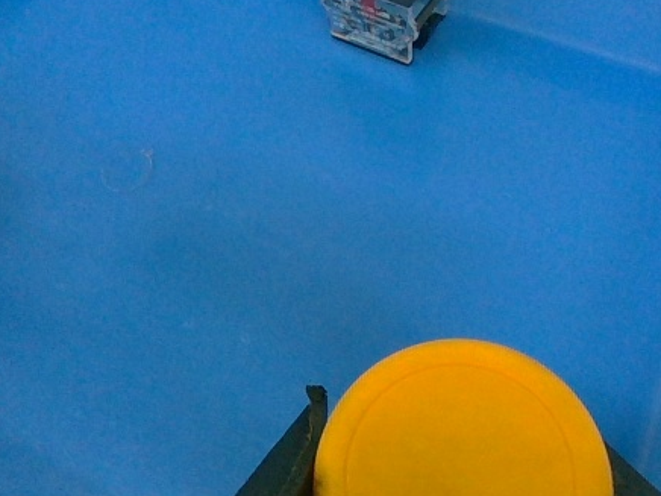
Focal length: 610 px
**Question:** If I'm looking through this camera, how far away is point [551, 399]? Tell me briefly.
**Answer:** Depth: 7.6 cm.

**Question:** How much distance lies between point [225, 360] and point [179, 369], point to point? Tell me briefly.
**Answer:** Best guess: 1.2 cm.

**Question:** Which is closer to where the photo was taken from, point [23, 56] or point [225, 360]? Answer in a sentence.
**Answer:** Point [225, 360] is in front.

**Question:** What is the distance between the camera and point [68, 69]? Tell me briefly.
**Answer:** Approximately 22.7 cm.

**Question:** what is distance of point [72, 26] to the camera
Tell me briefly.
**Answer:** Close to 23.8 cm.

